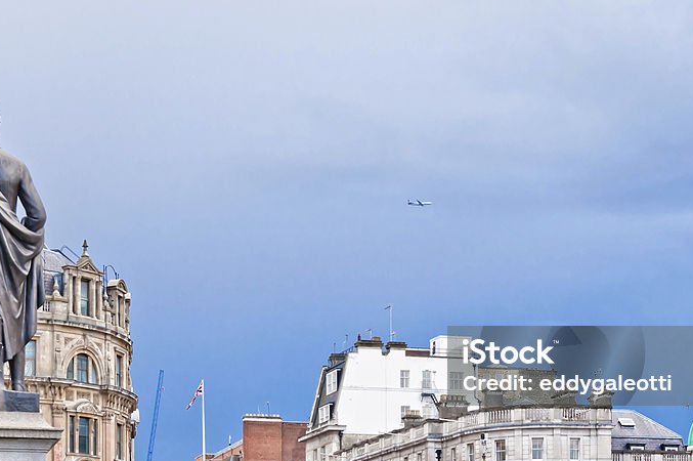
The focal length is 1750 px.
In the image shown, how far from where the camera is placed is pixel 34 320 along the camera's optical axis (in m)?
14.3

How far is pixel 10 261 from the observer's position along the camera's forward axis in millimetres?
14144

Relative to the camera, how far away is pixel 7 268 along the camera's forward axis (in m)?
14.2

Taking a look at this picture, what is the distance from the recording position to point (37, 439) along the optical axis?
13.7 m

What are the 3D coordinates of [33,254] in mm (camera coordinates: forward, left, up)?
(14278, 2554, -196)

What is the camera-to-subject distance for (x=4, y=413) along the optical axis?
13.7 meters

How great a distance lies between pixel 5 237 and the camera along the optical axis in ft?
46.3

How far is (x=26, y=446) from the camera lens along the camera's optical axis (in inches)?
538

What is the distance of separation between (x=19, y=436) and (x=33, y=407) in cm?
37

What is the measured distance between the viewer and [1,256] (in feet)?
46.4

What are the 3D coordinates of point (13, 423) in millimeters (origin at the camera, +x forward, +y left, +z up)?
(13646, 2595, -1505)

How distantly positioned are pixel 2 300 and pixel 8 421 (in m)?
1.02

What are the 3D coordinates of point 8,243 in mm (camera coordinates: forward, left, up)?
(14122, 2724, -103)

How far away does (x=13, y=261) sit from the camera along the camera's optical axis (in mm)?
14136
